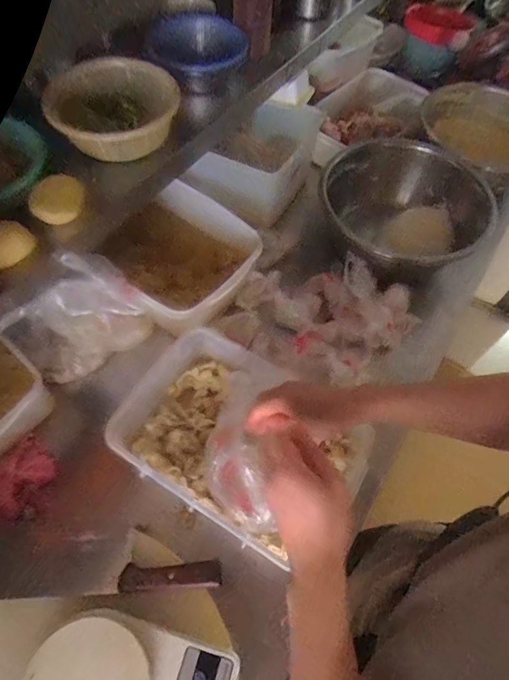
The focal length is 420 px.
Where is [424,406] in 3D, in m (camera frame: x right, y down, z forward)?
(0.179, 0.070, 0.445)

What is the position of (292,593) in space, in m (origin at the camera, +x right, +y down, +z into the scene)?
(0.033, 0.217, 0.363)

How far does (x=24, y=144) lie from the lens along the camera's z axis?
0.55 m

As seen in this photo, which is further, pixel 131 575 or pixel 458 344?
pixel 458 344

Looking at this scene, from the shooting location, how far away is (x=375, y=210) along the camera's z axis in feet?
2.97

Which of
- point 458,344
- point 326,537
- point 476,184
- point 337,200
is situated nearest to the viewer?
point 326,537

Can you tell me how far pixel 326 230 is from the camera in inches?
29.87

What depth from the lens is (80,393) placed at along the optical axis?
0.78 metres

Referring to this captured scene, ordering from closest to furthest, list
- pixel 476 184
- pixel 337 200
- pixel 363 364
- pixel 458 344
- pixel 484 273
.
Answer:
pixel 363 364, pixel 476 184, pixel 337 200, pixel 484 273, pixel 458 344

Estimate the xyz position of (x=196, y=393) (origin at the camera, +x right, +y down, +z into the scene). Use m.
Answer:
(-0.091, 0.084, 0.665)

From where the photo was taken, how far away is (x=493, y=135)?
94.5 cm

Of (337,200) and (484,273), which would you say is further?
(484,273)

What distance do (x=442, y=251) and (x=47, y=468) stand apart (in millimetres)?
775

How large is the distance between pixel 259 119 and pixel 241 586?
0.86 meters

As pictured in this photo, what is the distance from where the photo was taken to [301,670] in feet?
1.08

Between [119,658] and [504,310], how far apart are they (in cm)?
181.8

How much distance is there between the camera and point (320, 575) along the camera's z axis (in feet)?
1.18

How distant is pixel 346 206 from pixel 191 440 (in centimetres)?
60.0

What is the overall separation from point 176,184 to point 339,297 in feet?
1.16

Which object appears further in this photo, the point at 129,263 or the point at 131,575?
the point at 129,263

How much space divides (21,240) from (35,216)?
1.92 inches

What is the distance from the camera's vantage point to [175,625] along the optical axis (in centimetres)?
47.8

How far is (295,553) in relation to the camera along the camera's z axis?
0.37m
